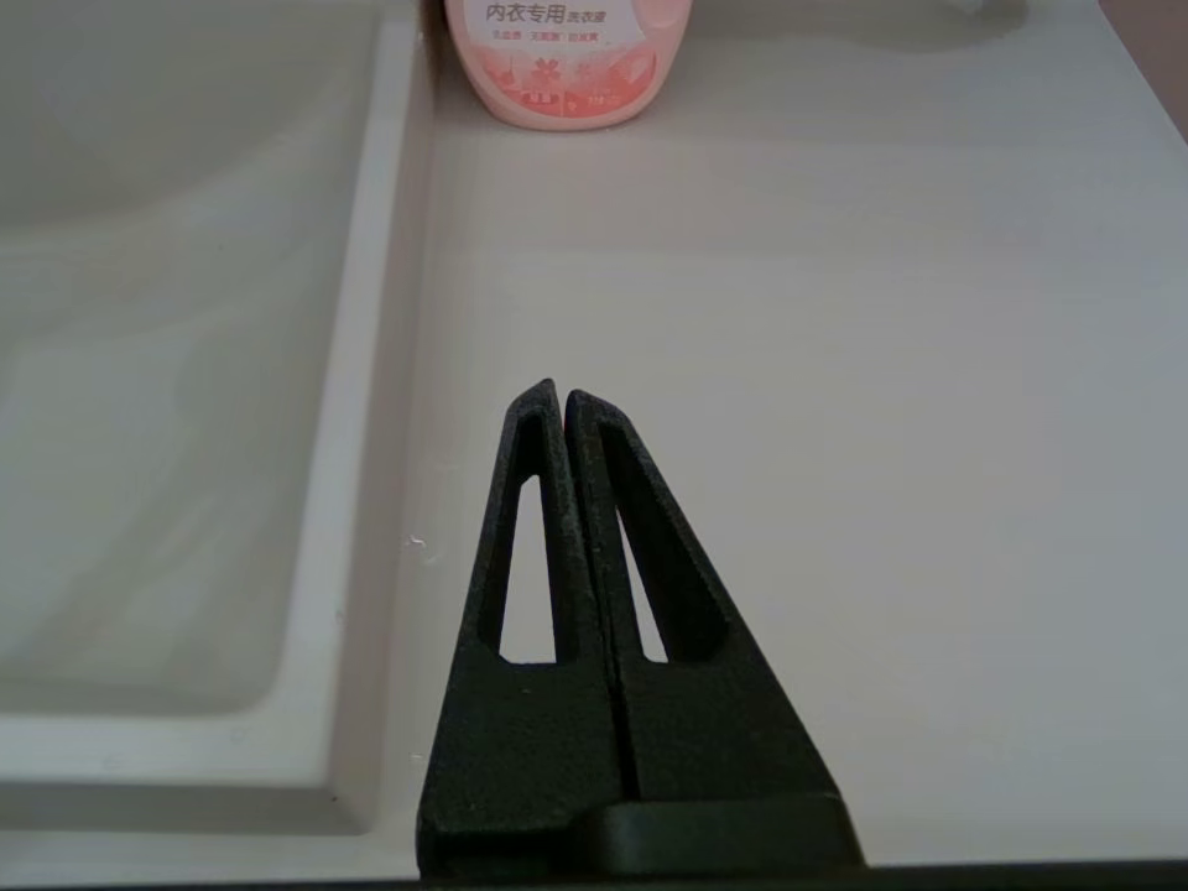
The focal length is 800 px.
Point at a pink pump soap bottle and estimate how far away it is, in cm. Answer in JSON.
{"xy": [564, 60], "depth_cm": 35.1}
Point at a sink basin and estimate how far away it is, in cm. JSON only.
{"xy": [58, 546], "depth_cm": 32.9}
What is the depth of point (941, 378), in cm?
31.4
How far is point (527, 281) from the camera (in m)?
0.338
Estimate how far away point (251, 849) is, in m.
0.235
